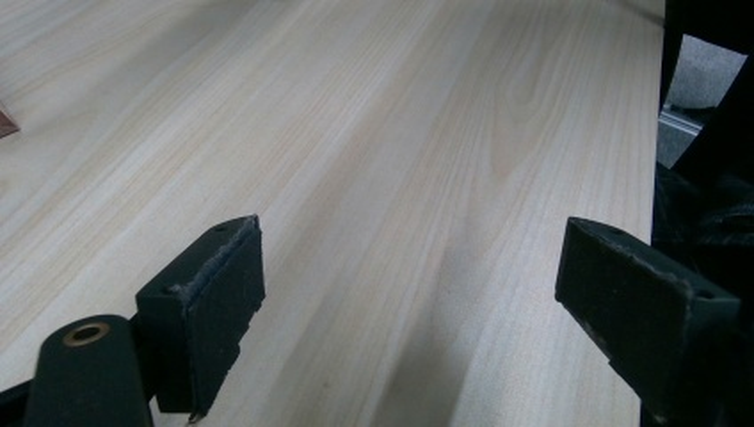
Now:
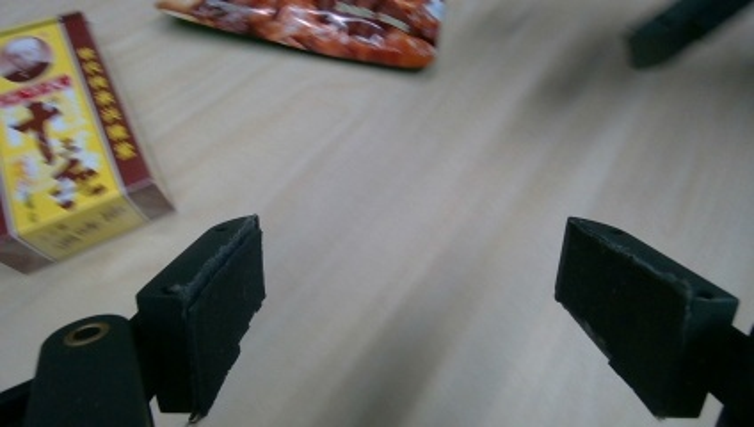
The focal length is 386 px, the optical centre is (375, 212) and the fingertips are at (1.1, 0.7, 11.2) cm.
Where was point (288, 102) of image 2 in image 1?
[146, 22]
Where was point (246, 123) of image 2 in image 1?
[98, 45]
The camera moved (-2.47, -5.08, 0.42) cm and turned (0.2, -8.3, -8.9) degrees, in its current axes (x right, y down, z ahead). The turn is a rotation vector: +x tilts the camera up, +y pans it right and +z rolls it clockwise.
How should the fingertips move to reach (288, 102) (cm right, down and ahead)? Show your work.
In image 1: (146, 22)
Lens distortion: small
Without the rotation = (146, 22) rotated by (-0.2, 8.3, 8.9) degrees = (245, 9)
Shift in y = 9 - 102 = -93 px
Pixels from centre = 9 - 212 = -203 px
Depth = (focal length * move down - pixels from centre * move ahead) / shift = (386 * (-5.08) - (-203) * 0.42) / (-93) = (-1960.88 - (-85.26)) / (-93) = -1875.62 / (-93) = 20.2 cm
Right of the camera = (x - centre x) * depth / focal length = (288 - 375) * 20.2 / 386 = -4.6 cm
Down from the camera = (y - centre y) * depth / focal length = (102 - 212) * 20.2 / 386 = -5.8 cm
Offset = (right, down, depth) - fingertips = (-4.6, -5.8, 20.2) - (1.1, 0.7, 11.2) = (-5.7, -6.5, 9.0) cm
Would closing now pinch that exact spot? no
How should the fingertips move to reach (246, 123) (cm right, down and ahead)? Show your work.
In image 1: (98, 45)
Lens distortion: small
Without the rotation = (98, 45) rotated by (-0.2, 8.3, 8.9) degrees = (201, 27)
Shift in y = 27 - 123 = -96 px
Pixels from centre = 27 - 212 = -185 px
Depth = (focal length * move down - pixels from centre * move ahead) / shift = (386 * (-5.08) - (-185) * 0.42) / (-96) = (-1960.88 - (-77.7)) / (-96) = -1883.18 / (-96) = 19.6 cm
Right of the camera = (x - centre x) * depth / focal length = (246 - 375) * 19.6 / 386 = -6.6 cm
Down from the camera = (y - centre y) * depth / focal length = (123 - 212) * 19.6 / 386 = -4.5 cm
Offset = (right, down, depth) - fingertips = (-6.6, -4.5, 19.6) - (1.1, 0.7, 11.2) = (-7.7, -5.2, 8.4) cm
Would closing now pinch that exact spot? no
